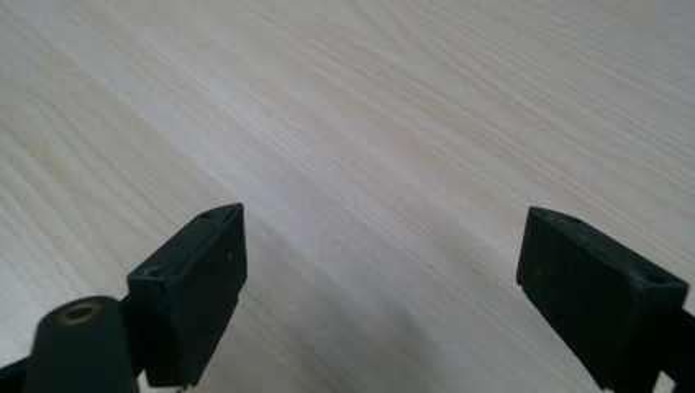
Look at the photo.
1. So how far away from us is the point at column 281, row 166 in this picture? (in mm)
156 millimeters.
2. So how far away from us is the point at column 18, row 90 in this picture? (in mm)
152 millimeters.
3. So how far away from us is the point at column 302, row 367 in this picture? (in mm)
119 millimeters.
